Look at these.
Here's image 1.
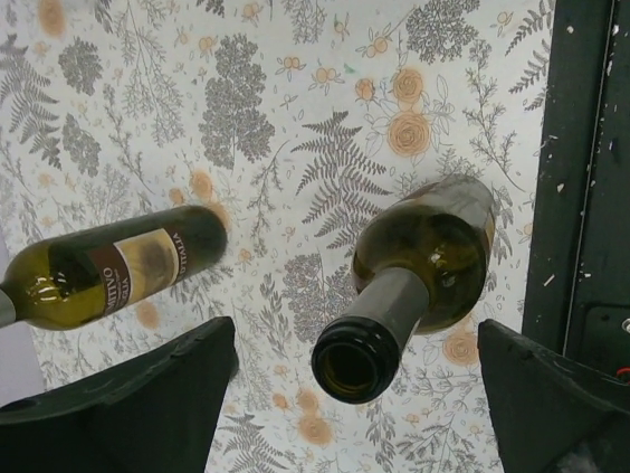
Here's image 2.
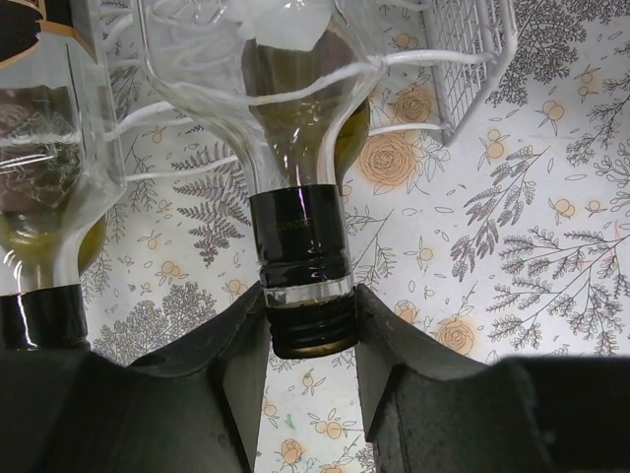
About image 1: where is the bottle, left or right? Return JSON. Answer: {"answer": "left"}
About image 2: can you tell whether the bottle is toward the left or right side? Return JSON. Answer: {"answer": "left"}
